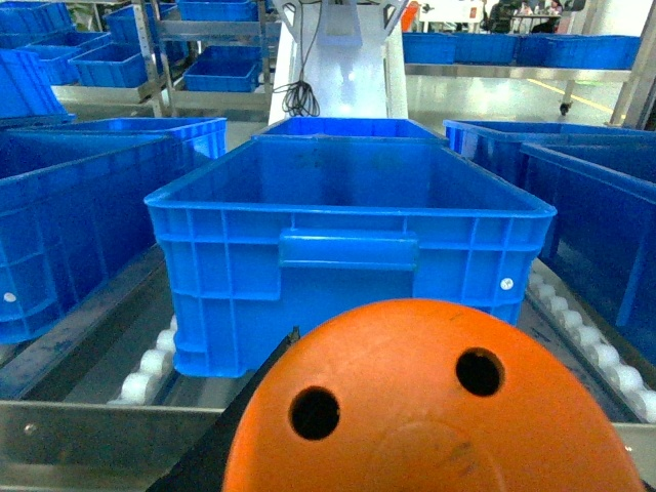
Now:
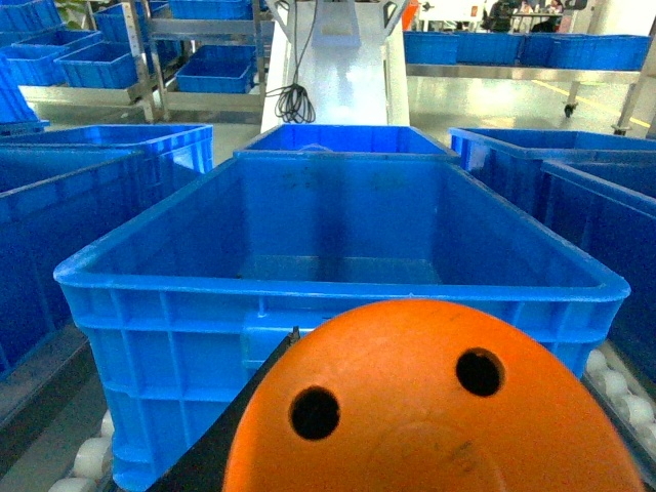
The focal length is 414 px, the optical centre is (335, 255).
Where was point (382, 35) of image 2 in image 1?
[382, 35]
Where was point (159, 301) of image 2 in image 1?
[219, 219]
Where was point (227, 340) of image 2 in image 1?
[267, 251]
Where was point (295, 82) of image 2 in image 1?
[301, 79]
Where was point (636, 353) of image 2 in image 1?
[592, 296]
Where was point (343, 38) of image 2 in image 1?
[346, 38]
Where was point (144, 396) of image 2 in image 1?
[203, 296]
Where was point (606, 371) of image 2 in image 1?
[566, 311]
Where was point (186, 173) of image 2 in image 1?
[204, 160]
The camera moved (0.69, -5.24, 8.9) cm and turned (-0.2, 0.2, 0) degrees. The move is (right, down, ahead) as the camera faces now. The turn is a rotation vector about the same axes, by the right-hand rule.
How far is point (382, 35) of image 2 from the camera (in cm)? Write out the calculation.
In image 1: (382, 35)
Lens distortion: small
With the camera's turn undone = (382, 35) rotated by (0.2, -0.2, 0) degrees = (381, 33)
Shift in y = 33 - 35 = -2 px, too small to triangulate
Depth ≈ 124.0 cm
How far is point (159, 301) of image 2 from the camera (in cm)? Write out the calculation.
In image 1: (219, 219)
Lens distortion: small
With the camera's turn undone = (219, 219) rotated by (0.2, -0.2, 0) degrees = (217, 218)
Shift in y = 218 - 301 = -83 px
Pixels from centre = 218 - 255 = -37 px
Depth = (focal length × move down - pixels from centre × move ahead) / shift = (414 × (-5.24) - (-37) × 8.9) / (-83) = (-2169.36 - (-329.3)) / (-83) = -1840.06 / (-83) = 22.2 cm
